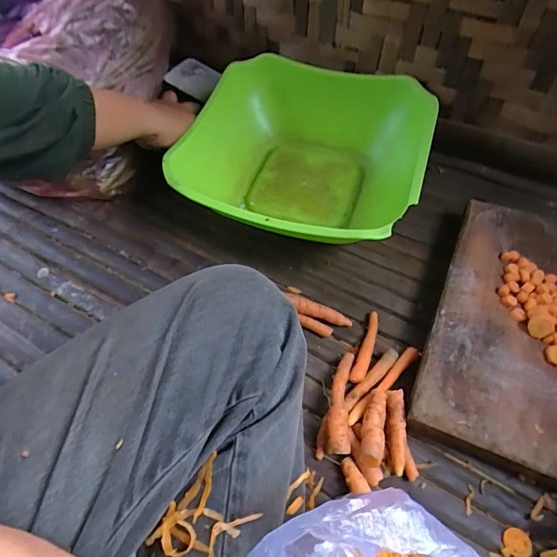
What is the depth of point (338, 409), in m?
0.399
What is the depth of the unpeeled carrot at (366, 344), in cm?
44.8
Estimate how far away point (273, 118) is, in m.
0.495
